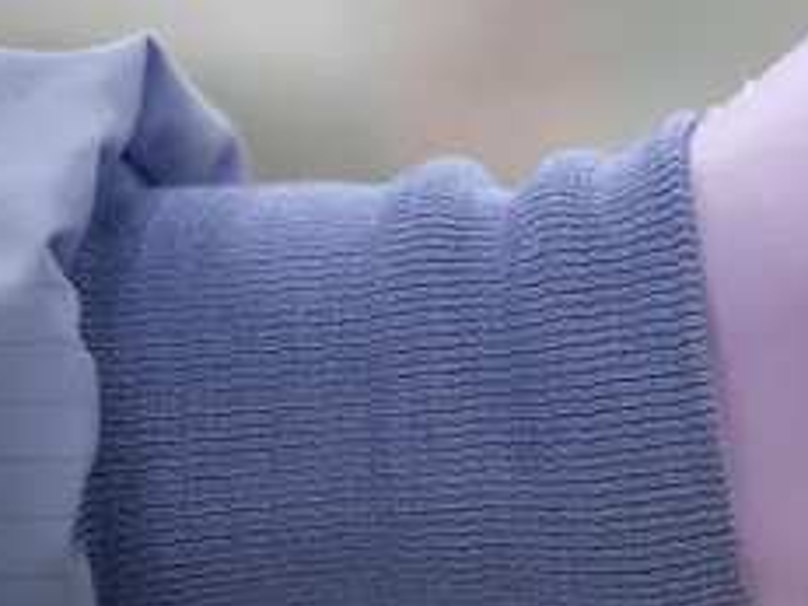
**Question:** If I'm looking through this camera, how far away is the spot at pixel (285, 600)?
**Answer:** 41.9 centimeters

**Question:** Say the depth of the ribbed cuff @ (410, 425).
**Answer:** 41.6 centimeters

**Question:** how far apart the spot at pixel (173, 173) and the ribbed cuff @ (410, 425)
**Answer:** 6.4 centimeters

